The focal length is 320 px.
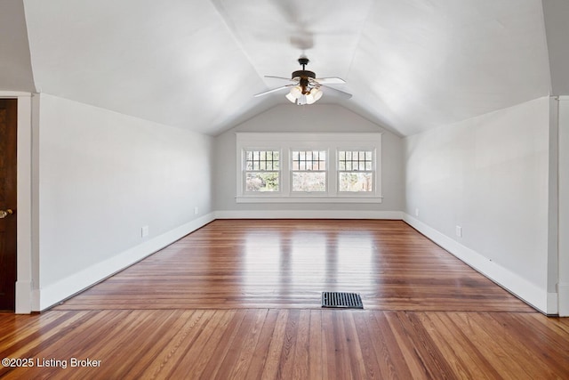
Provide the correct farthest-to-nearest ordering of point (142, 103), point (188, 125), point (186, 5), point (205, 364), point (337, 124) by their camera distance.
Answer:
1. point (337, 124)
2. point (188, 125)
3. point (142, 103)
4. point (186, 5)
5. point (205, 364)

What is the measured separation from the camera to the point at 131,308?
285 cm

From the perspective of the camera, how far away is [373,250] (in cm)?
484

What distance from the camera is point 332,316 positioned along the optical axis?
2.68 m

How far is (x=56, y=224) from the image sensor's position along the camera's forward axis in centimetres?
289

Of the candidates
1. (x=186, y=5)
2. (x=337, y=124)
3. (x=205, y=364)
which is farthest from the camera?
(x=337, y=124)

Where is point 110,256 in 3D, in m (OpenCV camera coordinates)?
(-1.99, 0.76, 3.72)

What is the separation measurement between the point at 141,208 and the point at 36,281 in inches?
68.5

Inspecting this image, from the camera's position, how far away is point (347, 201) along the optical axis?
25.4 feet

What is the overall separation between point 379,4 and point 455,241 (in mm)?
3280

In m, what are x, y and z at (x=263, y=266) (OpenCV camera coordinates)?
(-0.26, 0.96, 4.07)

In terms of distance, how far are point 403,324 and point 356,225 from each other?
14.5 ft

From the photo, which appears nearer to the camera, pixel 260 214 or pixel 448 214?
pixel 448 214

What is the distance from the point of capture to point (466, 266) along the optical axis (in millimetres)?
4027

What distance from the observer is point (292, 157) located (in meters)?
7.87

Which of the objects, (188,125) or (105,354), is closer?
(105,354)

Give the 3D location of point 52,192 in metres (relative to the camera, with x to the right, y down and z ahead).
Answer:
(-2.04, 0.02, 2.86)

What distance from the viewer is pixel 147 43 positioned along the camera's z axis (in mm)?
2941

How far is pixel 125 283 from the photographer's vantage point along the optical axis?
3.47 meters

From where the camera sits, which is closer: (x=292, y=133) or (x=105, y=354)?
(x=105, y=354)

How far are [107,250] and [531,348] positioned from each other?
3.96 m

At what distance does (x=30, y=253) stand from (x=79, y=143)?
3.59 feet

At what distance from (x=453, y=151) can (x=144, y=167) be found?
4.32 meters
